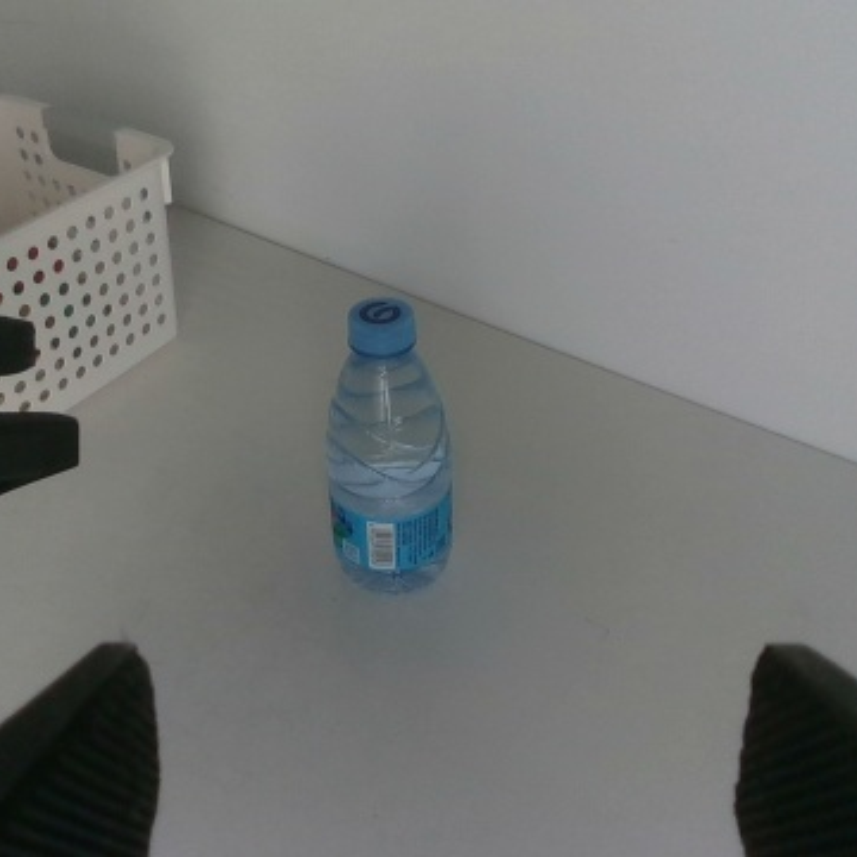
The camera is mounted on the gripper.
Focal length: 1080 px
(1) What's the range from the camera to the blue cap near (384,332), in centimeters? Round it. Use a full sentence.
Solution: The distance between the lens and the blue cap near (384,332) is 48cm.
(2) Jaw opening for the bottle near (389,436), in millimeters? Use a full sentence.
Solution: From the image, the width of the bottle near (389,436) is estimated at 59mm.
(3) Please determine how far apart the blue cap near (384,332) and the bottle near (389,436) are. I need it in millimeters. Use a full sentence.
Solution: A straight line from the blue cap near (384,332) to the bottle near (389,436) would be 51mm long.
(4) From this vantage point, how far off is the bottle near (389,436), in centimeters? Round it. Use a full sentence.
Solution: From where the picture was taken, the bottle near (389,436) is about 50cm away.
